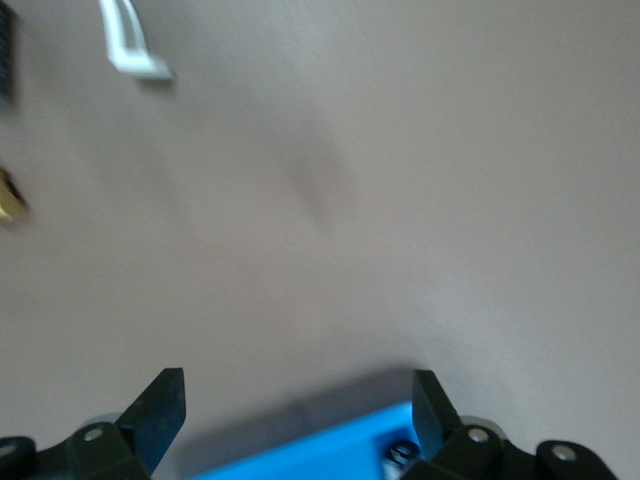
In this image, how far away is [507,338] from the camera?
0.285 metres

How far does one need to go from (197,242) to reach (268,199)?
0.197 feet

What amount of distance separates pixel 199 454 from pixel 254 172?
0.749 feet

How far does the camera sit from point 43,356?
0.296m

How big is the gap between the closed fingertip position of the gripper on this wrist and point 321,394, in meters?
0.143

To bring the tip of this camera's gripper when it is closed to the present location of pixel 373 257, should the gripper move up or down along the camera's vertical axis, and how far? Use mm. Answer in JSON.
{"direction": "up", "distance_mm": 53}

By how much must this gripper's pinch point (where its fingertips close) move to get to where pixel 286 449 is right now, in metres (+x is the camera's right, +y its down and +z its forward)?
(-0.015, 0.081, 0.105)

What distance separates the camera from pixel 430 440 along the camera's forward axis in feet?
0.409

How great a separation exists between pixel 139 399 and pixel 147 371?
19.5cm

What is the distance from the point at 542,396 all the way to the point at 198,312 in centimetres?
26.8

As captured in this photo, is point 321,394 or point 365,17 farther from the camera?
point 321,394

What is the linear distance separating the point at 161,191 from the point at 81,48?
105 millimetres

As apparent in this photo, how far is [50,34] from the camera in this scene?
25.3 cm

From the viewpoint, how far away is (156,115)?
0.261 m

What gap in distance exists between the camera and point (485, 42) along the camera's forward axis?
248mm

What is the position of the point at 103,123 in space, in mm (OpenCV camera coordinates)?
(-150, -82, 262)

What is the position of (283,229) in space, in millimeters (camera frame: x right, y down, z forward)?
(-28, -10, 274)

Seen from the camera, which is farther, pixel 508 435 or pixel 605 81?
pixel 508 435

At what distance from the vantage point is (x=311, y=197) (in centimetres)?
26.9

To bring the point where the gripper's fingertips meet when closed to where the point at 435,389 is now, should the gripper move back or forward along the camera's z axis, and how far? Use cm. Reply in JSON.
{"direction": "back", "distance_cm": 3.3}

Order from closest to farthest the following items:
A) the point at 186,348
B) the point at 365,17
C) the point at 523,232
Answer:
1. the point at 365,17
2. the point at 523,232
3. the point at 186,348

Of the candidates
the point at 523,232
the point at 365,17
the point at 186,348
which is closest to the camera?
the point at 365,17

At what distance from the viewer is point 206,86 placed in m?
0.257

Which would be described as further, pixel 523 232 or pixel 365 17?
pixel 523 232

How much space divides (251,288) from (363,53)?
178 millimetres

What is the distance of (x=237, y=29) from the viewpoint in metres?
0.250

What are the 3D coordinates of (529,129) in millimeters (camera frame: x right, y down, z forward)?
(138, -77, 257)
